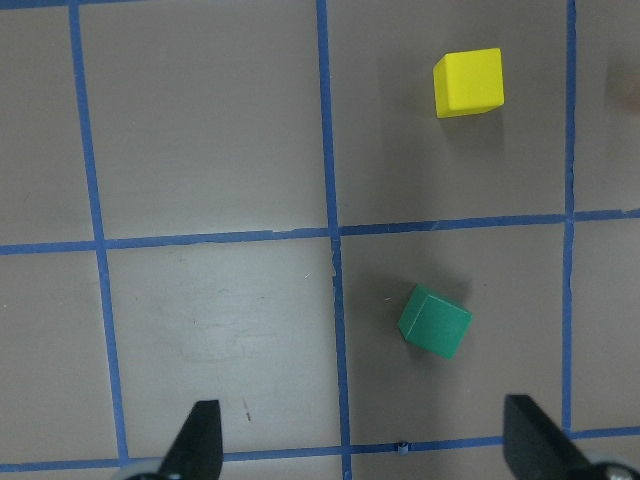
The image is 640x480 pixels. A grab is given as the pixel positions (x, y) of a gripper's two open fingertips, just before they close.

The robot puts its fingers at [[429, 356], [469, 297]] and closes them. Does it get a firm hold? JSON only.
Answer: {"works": true}

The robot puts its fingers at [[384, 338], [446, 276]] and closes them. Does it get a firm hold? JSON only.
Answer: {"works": true}

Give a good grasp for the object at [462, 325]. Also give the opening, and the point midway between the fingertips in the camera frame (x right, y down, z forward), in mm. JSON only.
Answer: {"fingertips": [[409, 349], [444, 281]], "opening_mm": 78, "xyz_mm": [103, 77, 466]}

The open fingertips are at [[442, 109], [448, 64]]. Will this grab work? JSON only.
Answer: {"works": false, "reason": "too_narrow"}

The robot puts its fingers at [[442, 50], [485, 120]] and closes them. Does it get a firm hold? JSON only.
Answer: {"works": true}

